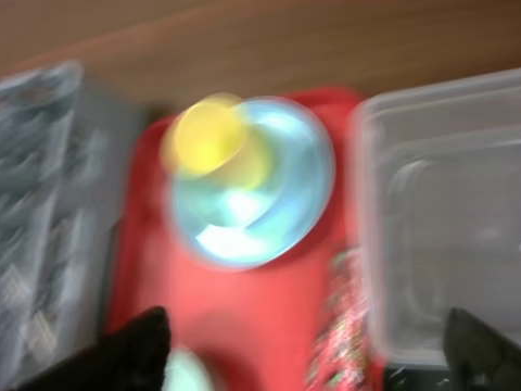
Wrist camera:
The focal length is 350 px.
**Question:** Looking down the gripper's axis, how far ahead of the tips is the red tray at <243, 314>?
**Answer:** ~20.0 cm

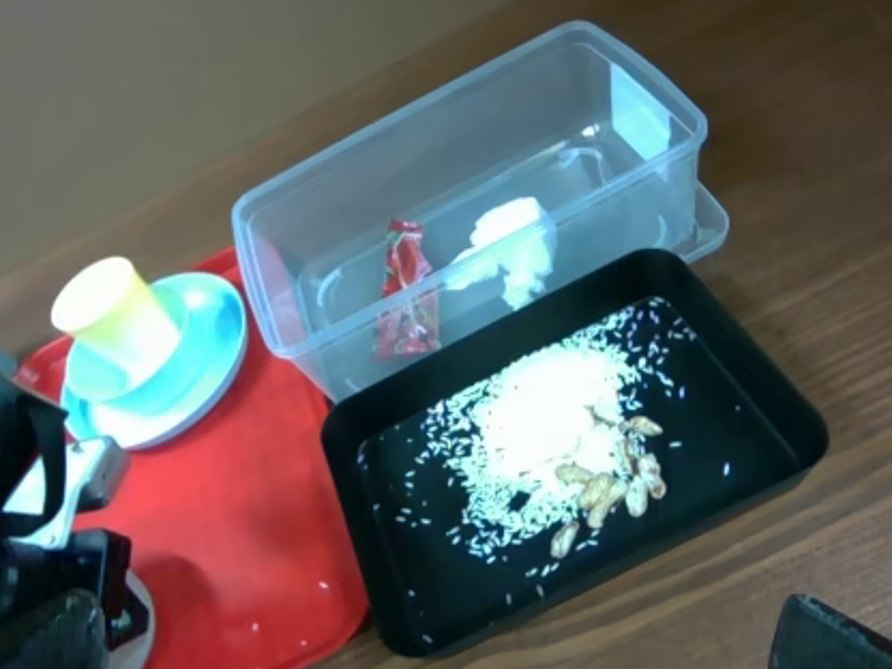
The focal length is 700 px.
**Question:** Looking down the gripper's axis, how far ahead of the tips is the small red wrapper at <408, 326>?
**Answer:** ~35.8 cm

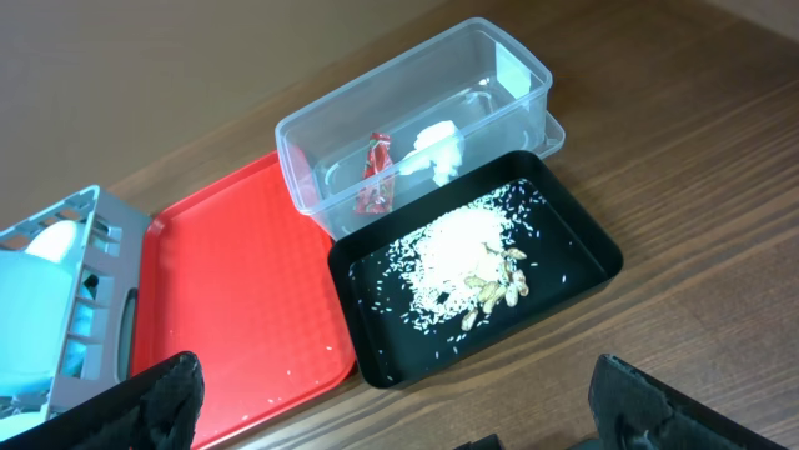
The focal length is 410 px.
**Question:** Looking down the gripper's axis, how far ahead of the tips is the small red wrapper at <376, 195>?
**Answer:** ~35.6 cm

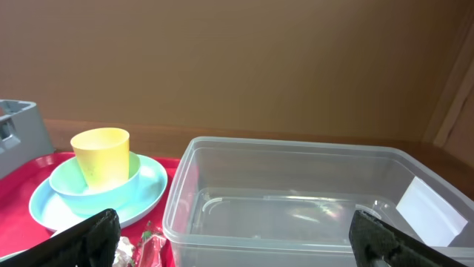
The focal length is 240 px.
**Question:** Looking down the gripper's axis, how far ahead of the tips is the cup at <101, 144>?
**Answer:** ~23.1 cm

